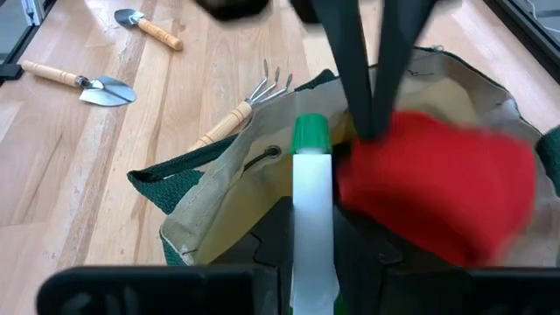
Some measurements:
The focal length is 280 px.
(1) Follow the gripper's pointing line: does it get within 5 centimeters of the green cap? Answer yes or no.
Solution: Yes.
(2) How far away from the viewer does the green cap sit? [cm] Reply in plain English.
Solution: In camera coordinates, the green cap has a depth of 10.4 centimeters.
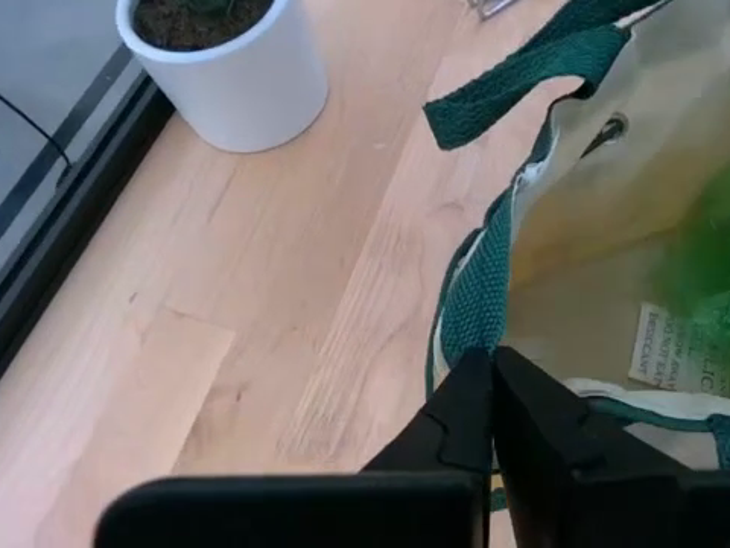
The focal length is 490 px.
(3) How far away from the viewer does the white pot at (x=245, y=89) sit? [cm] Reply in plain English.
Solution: In camera coordinates, the white pot has a depth of 26.0 centimeters.
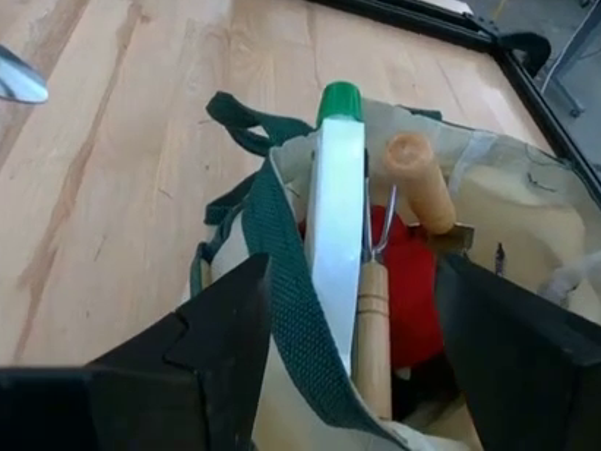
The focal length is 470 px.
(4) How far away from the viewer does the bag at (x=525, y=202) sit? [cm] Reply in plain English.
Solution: In camera coordinates, the bag has a depth of 21.7 centimeters.
